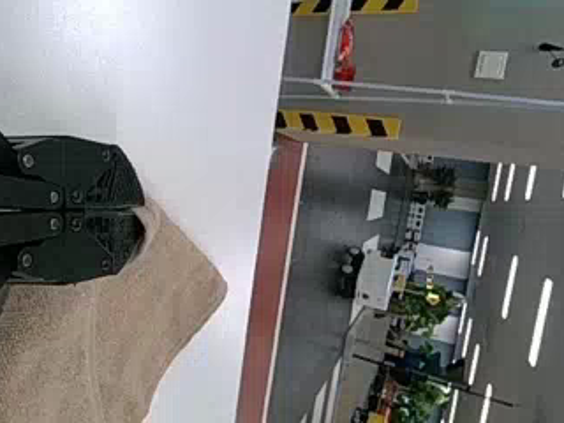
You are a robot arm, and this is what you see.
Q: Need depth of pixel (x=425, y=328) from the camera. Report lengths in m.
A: 8.37m or so.
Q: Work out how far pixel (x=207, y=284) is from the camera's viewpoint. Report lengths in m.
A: I'd estimate 0.45m.
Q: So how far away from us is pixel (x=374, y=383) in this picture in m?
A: 12.21m or so.
